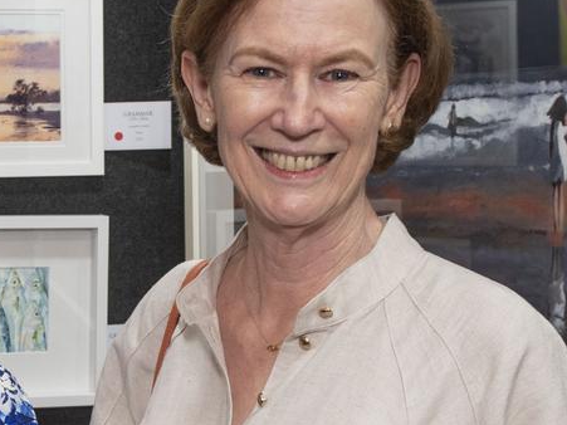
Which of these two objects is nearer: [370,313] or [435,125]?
[370,313]

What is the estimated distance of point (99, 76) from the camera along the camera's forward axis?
2912mm

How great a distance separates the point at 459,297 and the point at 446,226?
64 centimetres

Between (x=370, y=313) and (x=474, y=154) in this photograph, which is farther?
(x=474, y=154)

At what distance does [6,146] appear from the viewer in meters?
2.88

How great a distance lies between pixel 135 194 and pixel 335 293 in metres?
1.46

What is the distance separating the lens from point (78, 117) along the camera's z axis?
2.92m

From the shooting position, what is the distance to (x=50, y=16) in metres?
2.90

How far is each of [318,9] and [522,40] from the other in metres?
0.51

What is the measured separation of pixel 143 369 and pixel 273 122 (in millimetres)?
413

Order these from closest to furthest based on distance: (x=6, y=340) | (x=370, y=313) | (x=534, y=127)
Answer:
(x=370, y=313), (x=534, y=127), (x=6, y=340)

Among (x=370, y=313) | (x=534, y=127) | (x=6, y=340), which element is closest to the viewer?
(x=370, y=313)

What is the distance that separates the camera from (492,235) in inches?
79.6

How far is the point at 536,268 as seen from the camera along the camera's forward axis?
193 cm

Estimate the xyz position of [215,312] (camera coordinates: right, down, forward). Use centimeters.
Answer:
(-9, 13, 169)

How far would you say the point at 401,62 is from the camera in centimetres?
164

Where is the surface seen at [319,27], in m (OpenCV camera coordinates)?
(0.04, -0.21, 1.54)

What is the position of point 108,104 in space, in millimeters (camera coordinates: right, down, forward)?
(-383, -235, 2934)

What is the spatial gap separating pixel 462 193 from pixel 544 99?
0.24m

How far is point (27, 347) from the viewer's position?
291 cm

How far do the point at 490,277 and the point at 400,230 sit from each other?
47 cm

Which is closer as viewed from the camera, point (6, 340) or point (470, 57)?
point (470, 57)

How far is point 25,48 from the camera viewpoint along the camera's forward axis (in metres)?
2.89
